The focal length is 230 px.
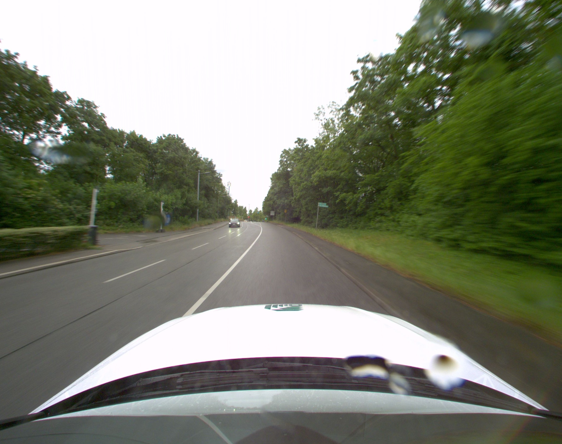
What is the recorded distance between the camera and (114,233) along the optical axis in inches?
776

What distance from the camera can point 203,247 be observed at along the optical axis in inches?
476

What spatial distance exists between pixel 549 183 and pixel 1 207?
26401mm

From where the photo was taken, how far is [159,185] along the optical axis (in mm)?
31126

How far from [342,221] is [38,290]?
2121 cm

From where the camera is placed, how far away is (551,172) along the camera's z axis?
202 inches

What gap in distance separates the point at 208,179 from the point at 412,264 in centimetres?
4605

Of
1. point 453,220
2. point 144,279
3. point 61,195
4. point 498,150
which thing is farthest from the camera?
point 61,195

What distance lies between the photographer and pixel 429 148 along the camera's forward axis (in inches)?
290

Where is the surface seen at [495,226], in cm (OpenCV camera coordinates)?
(590, 11, 635)

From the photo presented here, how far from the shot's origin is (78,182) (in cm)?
2447

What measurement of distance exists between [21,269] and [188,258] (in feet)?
15.1

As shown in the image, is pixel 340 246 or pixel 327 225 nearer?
pixel 340 246

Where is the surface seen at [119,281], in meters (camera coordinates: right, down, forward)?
(-4.04, 1.46, 5.77)

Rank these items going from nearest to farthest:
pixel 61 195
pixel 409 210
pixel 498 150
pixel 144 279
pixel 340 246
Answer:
pixel 144 279, pixel 498 150, pixel 340 246, pixel 409 210, pixel 61 195

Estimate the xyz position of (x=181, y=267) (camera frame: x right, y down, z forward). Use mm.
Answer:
(-3135, 1404, 7280)

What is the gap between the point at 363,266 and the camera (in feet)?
22.2

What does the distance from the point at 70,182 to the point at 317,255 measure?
22.8 metres

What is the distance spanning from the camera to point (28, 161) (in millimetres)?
19996

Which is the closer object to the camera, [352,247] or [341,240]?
[352,247]

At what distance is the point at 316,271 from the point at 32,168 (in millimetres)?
25512

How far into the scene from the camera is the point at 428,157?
6717 millimetres

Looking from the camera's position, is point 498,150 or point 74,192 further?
point 74,192
